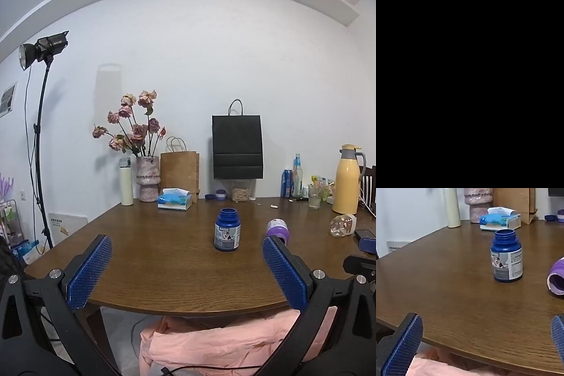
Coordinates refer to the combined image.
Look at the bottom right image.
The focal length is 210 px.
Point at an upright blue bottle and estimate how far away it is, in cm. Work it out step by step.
Location: (506, 254)
Edges: (491, 256), (522, 254)
Apparent size = √((522 - 491)² + (256 - 254)²) = 31 px
Actual size ≈ 6.1 cm
Distance = focal length × actual size / apparent size = 210 × 6.1 / 31 = 41.3 cm
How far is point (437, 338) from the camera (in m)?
0.29
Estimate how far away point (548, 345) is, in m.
0.25
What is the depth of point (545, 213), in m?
0.92
